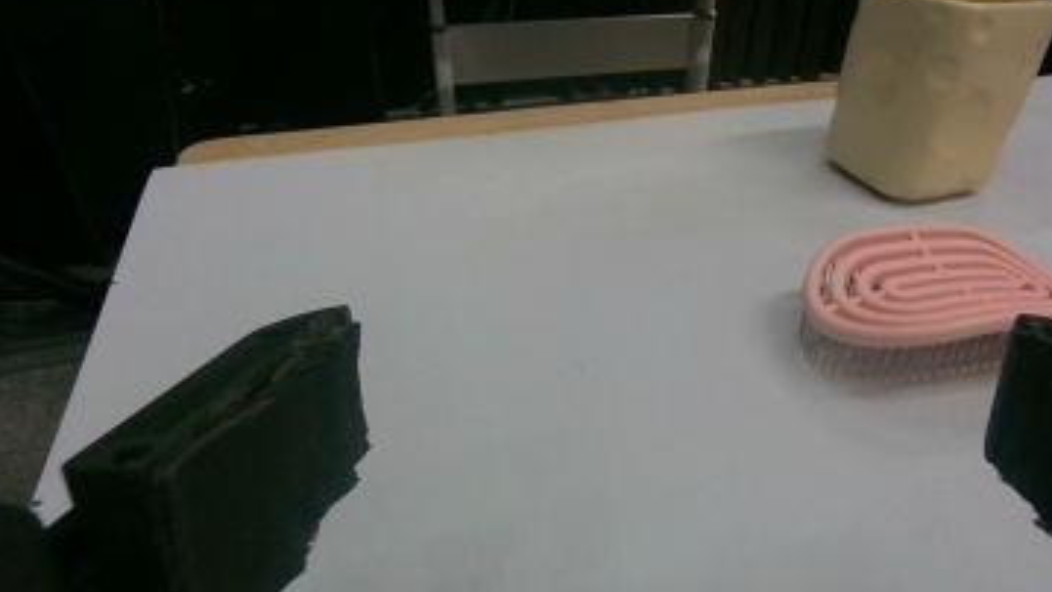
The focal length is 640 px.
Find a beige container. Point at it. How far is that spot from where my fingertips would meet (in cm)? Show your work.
Where the fingertips would meet: pixel (669, 353), depth: about 11.4 cm
Beige container: pixel (950, 39), depth: about 31.9 cm
Ahead = object depth - fingertip depth = 31.9 - 11.4 = 20.5 cm
Right of the fingertips: about 16.0 cm
Down from the fingertips: about -14.5 cm
Total distance = sqrt(ahead^2 + right^2 + down^2) = sqrt(20.5^2 + 16.0^2 + (-14.5)^2) = 29.8 cm
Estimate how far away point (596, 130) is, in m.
0.455
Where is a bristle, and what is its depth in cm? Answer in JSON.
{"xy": [880, 364], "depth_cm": 25.8}
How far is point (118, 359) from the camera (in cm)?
24.2
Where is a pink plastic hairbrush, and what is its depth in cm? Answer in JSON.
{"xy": [918, 291], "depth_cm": 24.4}
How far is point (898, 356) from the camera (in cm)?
26.3
